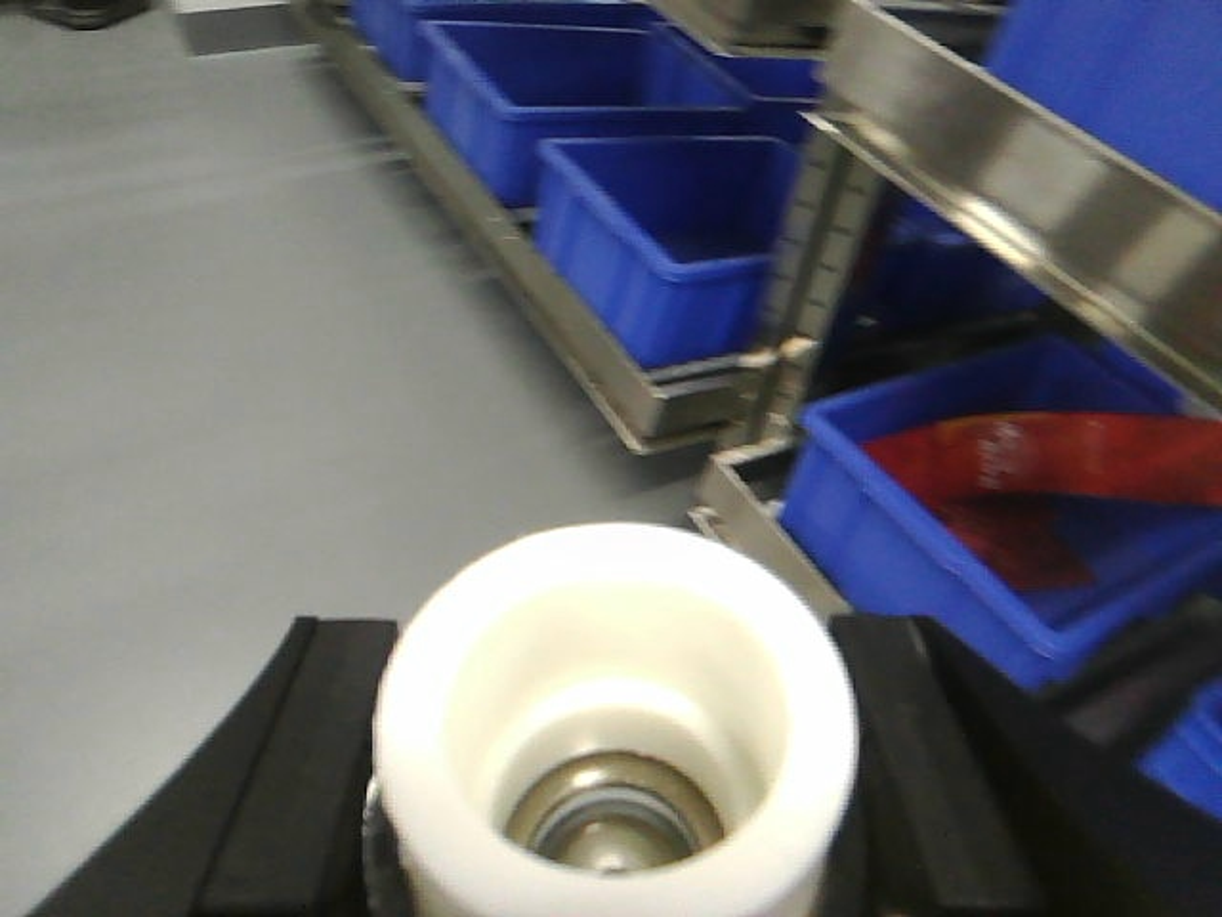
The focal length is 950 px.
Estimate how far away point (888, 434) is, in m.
1.141
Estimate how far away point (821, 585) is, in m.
1.035
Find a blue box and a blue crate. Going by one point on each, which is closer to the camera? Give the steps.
Blue box: at (583, 85), depth: about 173.7 cm
Blue crate: at (631, 249), depth: about 119.4 cm
Comparison: 119.4 < 173.7
Answer: blue crate
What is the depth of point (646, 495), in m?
1.551
